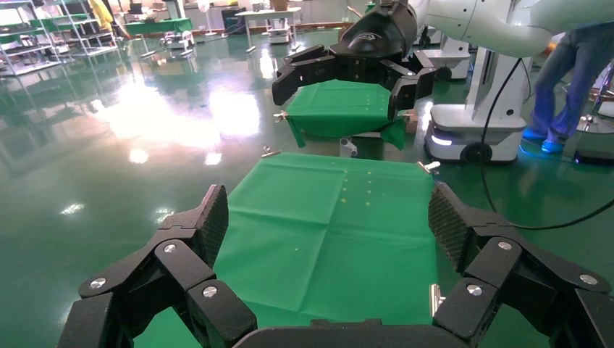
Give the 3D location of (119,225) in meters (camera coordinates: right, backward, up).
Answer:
(-1.080, -1.792, -0.274)

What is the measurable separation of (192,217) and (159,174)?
2.33m

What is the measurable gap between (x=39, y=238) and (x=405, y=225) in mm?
1947

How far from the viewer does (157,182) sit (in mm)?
2142

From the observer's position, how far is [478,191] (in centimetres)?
188.2

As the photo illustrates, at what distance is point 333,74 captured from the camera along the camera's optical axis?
11.96 inches

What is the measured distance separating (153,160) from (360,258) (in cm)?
212.5

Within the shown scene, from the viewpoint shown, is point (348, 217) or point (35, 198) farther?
point (35, 198)

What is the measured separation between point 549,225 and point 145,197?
2.30 m

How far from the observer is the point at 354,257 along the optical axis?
2.374ft

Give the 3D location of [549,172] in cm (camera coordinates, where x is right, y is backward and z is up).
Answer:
(153.6, -198.5, 3.6)

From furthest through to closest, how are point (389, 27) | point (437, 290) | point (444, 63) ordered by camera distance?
point (444, 63) → point (437, 290) → point (389, 27)

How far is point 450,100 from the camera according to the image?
2974 millimetres

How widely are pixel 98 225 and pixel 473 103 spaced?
8.010 ft

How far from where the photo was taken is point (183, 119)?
2.99 metres

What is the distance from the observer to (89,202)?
1.97 metres

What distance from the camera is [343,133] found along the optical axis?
1562mm

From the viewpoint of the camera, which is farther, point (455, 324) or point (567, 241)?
point (567, 241)

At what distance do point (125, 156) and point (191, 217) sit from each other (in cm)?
269.5

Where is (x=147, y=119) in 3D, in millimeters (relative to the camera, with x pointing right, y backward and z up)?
(-1547, -3023, 565)

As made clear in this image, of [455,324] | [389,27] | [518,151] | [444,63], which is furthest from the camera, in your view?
[444,63]

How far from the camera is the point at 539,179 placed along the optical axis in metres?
1.92

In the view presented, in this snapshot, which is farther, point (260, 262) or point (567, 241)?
point (567, 241)
